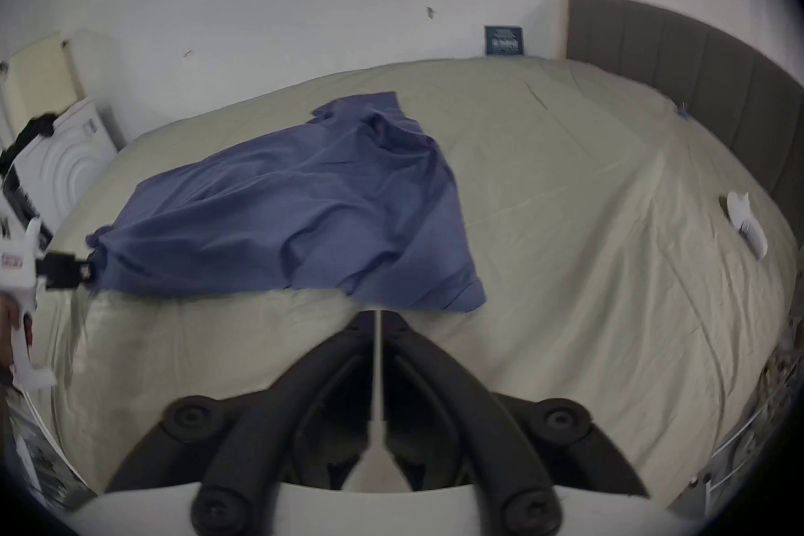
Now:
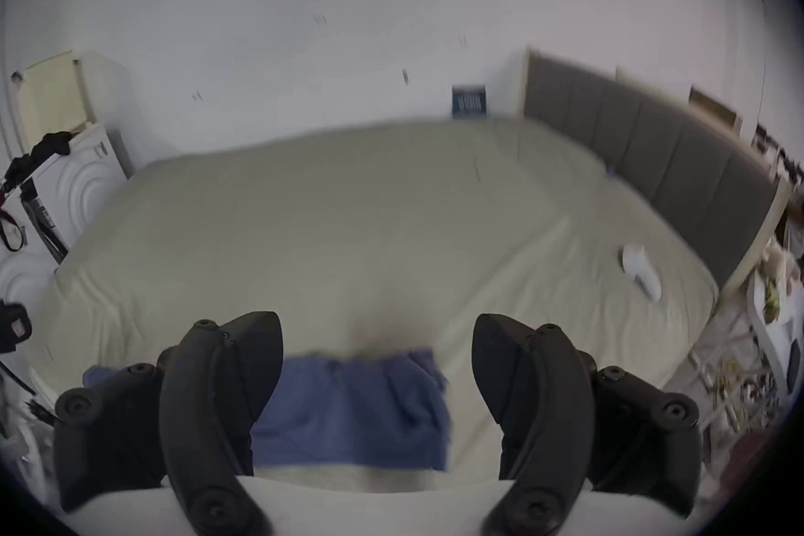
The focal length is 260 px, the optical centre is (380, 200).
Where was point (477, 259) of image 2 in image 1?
[578, 201]
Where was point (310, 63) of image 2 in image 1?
[315, 1]
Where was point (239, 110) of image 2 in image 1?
[236, 62]
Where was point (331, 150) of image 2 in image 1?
[343, 90]
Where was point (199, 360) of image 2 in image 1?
on the gripper
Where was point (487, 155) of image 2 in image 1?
[541, 88]
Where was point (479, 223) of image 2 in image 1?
[562, 155]
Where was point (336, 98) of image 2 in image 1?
[348, 39]
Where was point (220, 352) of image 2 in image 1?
on the gripper
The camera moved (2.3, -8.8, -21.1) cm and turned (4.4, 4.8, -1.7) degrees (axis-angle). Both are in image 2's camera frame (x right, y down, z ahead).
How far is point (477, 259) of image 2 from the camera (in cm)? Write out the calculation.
Same point in image 1: (578, 201)
Lens distortion: too large to triangulate
Depth ≈ 48.3 cm
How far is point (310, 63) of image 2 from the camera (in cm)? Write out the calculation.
Same point in image 1: (315, 1)
Lens distortion: too large to triangulate
Depth ≈ 98.7 cm
